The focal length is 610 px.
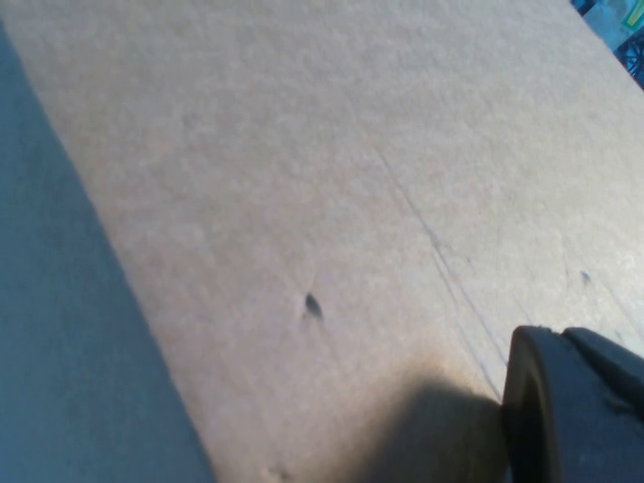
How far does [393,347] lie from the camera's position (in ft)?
0.375

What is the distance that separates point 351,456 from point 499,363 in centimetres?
4.2

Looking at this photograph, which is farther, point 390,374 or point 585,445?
point 390,374

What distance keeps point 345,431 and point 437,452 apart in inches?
0.73

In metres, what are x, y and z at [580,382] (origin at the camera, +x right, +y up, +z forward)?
(0.038, -0.020, 0.093)

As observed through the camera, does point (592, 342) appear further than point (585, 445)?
Yes

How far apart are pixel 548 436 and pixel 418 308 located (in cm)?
4.6

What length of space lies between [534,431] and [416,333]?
0.130 feet

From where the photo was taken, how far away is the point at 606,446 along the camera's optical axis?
75 millimetres

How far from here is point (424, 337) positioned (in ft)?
0.392

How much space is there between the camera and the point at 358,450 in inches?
3.95

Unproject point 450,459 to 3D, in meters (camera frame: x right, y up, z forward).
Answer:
(0.022, -0.037, 0.108)

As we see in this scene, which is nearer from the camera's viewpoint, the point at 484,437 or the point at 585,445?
the point at 585,445

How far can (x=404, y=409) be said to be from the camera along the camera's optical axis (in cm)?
10.9

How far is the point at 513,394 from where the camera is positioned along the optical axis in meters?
0.107

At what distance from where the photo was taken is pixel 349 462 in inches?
3.89

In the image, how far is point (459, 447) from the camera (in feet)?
0.363

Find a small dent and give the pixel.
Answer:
[313,307]
